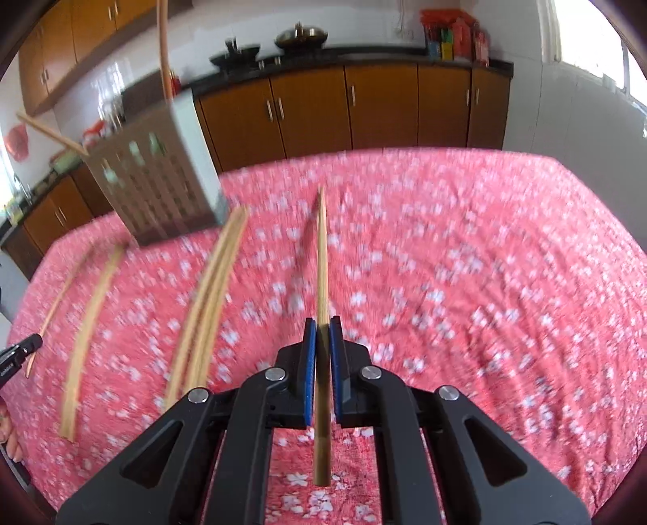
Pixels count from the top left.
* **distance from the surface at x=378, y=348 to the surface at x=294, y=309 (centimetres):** 6.4
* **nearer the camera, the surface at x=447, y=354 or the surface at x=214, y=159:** surface at x=447, y=354
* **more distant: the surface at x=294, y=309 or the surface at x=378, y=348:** surface at x=294, y=309
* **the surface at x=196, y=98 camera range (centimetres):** 96.3
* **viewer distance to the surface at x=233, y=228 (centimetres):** 24.4
